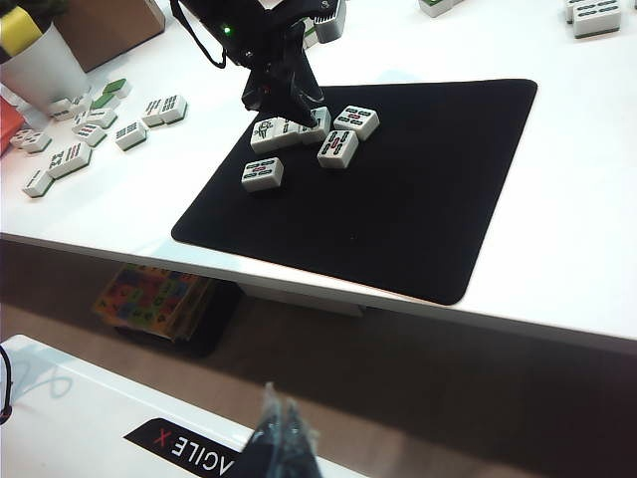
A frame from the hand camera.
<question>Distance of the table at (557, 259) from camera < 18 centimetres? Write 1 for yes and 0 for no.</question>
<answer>0</answer>
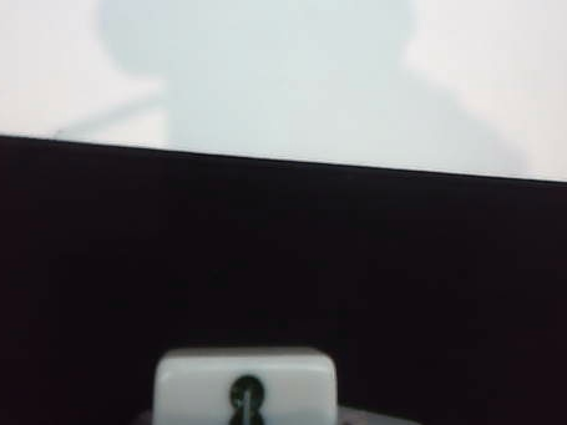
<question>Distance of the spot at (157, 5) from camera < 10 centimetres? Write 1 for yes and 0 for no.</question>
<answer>0</answer>
